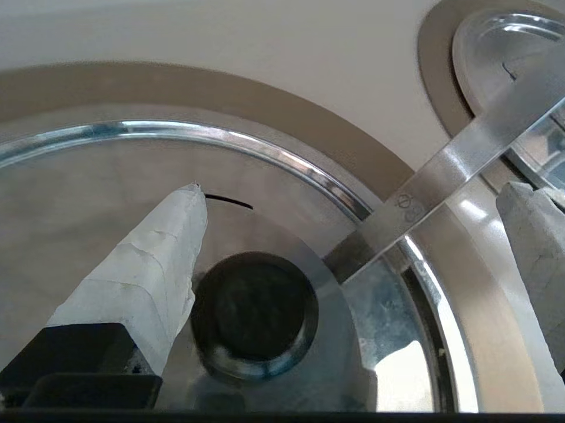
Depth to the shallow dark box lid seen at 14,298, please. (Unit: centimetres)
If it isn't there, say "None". None
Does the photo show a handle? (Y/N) Y.
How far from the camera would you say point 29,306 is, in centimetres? 14.5 cm.
